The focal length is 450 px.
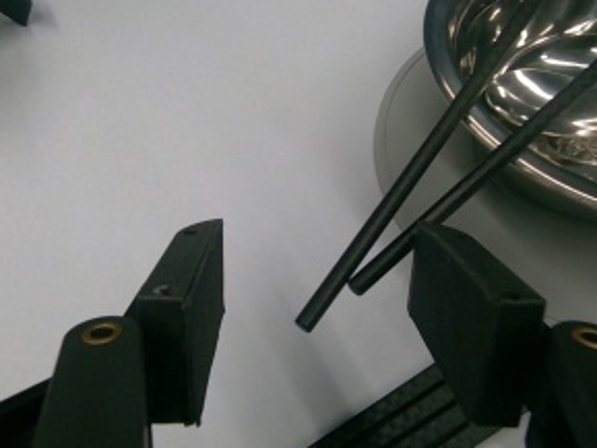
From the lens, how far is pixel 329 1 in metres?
0.235

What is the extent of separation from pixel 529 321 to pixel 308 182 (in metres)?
0.122

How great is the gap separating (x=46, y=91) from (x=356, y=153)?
0.159 m

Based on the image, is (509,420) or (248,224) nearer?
(509,420)

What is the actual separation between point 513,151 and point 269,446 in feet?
0.367

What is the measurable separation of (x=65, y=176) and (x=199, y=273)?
146mm

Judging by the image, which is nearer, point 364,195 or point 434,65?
point 434,65

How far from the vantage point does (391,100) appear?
195 mm

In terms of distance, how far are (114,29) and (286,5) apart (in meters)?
0.093

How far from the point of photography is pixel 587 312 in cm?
14.9

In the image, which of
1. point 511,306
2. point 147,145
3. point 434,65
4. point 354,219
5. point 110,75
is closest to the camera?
point 511,306

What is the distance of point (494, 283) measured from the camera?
0.243 ft

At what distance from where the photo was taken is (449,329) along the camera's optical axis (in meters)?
0.084

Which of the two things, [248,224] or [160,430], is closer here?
[160,430]

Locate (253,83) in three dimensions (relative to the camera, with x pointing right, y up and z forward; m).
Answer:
(-0.022, 0.066, 0.211)

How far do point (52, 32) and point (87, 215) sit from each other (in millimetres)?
128

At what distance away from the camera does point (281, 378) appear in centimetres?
14.8

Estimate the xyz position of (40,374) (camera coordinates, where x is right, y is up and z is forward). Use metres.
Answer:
(-0.091, -0.053, 0.153)

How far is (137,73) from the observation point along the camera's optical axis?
220 millimetres

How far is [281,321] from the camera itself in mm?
157

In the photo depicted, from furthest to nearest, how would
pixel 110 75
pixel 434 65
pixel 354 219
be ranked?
1. pixel 110 75
2. pixel 354 219
3. pixel 434 65

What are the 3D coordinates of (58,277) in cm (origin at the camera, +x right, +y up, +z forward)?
(-9.3, -2.1, 17.0)

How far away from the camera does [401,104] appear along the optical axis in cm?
19.4
